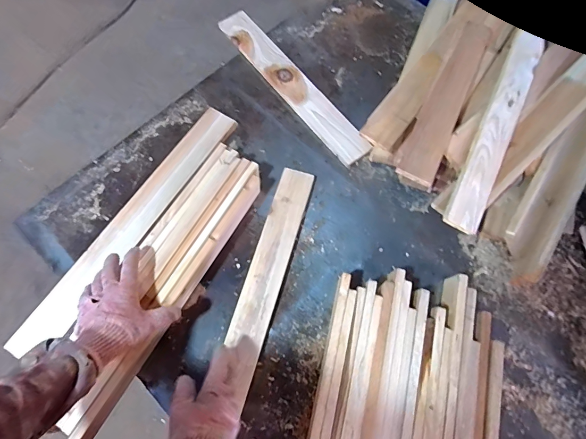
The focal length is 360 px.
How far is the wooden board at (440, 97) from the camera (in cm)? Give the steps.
Edges: (473, 23), (408, 184)
Physical size: about 31.2 cm
Size in the image = sqrt((473 - 408)^2 + (184 - 23)^2) = 174 px
Depth = focal length * physical size / size in the image = 360 * 31.2 / 174 = 64.6 cm
